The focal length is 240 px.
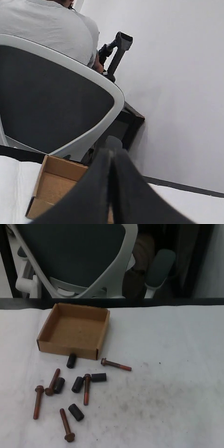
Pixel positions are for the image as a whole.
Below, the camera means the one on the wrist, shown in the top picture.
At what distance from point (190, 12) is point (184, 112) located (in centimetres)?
62.6

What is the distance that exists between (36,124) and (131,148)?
3.242ft

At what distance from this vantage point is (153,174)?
4.669 ft

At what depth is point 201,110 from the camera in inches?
46.90

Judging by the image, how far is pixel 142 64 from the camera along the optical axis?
1.85 m

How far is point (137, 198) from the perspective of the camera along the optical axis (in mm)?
75

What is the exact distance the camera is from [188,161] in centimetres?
119.9

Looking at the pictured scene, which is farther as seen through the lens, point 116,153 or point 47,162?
point 47,162

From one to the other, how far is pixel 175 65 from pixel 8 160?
3.872ft

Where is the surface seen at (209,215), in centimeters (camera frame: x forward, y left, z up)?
(67.9, -26.6, -28.0)

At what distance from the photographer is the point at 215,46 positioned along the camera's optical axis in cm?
120.8

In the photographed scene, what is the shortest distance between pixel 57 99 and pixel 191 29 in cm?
100.5

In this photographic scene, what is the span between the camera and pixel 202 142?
3.754ft

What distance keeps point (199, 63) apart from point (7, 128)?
983 mm

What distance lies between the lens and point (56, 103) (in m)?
0.78

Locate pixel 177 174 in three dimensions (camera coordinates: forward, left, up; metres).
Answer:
(1.245, -0.333, -0.318)

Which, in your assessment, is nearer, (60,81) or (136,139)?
(60,81)

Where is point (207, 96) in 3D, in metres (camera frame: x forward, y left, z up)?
(1.177, -0.461, 0.074)

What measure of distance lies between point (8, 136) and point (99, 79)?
1.361 feet

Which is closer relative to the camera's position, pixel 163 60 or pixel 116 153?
pixel 116 153

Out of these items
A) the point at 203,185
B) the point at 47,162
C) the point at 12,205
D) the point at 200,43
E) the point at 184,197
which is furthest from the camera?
the point at 200,43

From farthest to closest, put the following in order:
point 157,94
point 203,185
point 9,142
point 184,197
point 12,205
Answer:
point 157,94 → point 203,185 → point 9,142 → point 184,197 → point 12,205

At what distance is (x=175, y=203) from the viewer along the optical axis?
2.169 ft
